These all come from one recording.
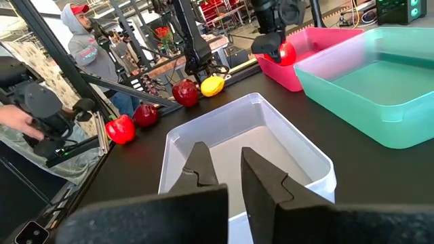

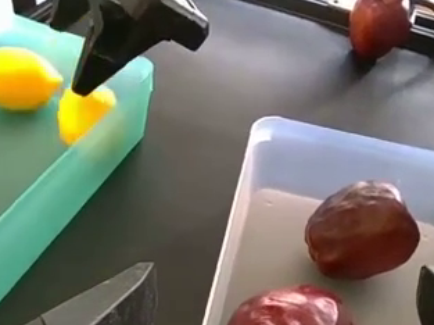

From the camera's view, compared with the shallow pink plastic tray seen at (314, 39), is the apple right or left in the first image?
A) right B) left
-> B
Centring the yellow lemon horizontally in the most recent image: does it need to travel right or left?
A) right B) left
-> A
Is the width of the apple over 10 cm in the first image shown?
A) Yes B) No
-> B
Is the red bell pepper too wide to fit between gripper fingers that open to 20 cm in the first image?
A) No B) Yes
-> A
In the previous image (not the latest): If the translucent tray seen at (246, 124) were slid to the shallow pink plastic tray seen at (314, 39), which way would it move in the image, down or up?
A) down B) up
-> B
